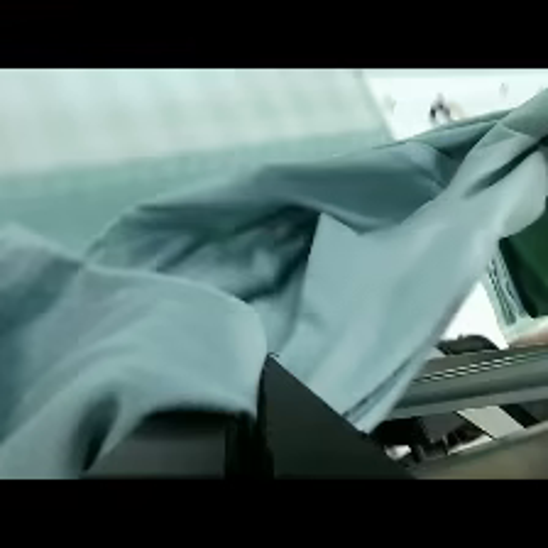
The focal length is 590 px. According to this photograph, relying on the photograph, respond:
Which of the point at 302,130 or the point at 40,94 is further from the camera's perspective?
the point at 302,130

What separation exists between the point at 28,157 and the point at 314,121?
1.459 feet

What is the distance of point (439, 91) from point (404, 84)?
92 mm

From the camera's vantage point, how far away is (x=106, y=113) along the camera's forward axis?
28.17 inches

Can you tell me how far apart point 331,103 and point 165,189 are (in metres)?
0.367

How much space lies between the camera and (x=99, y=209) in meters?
0.660

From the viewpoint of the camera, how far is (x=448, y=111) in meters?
1.104

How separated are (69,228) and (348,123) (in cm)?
50.9

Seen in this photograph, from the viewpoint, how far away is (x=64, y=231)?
628 millimetres

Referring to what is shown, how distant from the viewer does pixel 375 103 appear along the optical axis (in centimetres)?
100.0

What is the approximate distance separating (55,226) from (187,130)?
0.236 metres

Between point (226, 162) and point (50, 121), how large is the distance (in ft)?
0.743

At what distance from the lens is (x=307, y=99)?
91.6cm

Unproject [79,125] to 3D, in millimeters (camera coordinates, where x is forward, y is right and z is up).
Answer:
(689, -205, 185)

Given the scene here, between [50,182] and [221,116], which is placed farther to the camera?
[221,116]

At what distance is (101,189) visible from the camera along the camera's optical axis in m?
0.670

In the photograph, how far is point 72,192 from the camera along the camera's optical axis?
65.0 cm

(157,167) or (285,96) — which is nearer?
(157,167)

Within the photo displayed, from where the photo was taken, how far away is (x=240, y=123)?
32.47 inches

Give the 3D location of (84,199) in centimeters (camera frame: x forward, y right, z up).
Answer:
(65.4, -19.0, 9.4)

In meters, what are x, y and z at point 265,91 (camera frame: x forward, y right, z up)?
(0.877, 0.016, 0.286)
